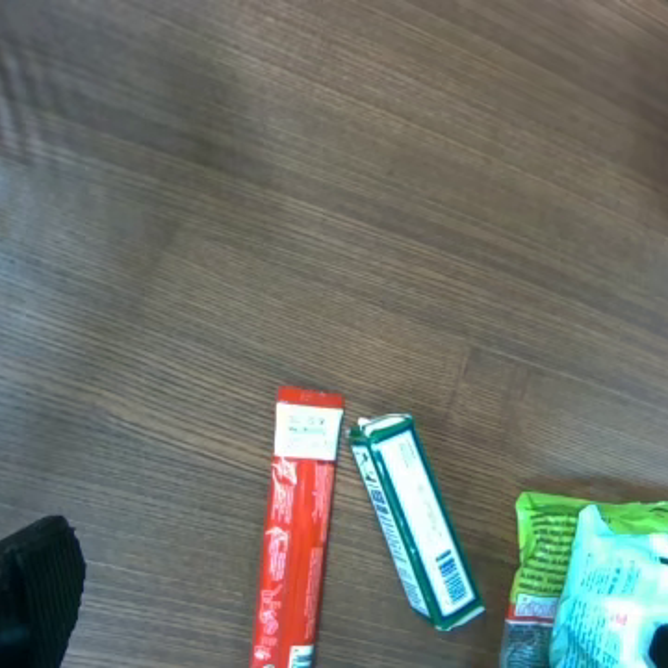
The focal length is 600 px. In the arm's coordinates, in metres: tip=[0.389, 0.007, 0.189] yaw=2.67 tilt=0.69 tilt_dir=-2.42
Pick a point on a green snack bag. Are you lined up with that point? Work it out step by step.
Green snack bag: pixel (550, 511)
Where the gripper would land, going straight down: (258, 479)
Offset right in the picture ≈ 0.146 m
Offset up in the picture ≈ -0.016 m
Picture right, in the arm's axes = (cos(yaw), sin(yaw)) = (cos(2.67), sin(2.67)) = (-0.891, 0.454)
Picture up, in the arm's axes = (-sin(yaw), cos(yaw)) = (-0.454, -0.891)
Move = offset right * picture right + offset up * picture up = 0.146 * (-0.891, 0.454) + (-0.016) * (-0.454, -0.891) = (-0.123, 0.081) m
New position = tip + move = (0.389, 0.007) + (-0.123, 0.081) = (0.266, 0.088) m
Distance to move = sqrt((-0.123)^2 + 0.081^2) = 0.147 m
Lined up (within 0.02 m)? 0.147 >= 0.02, so no
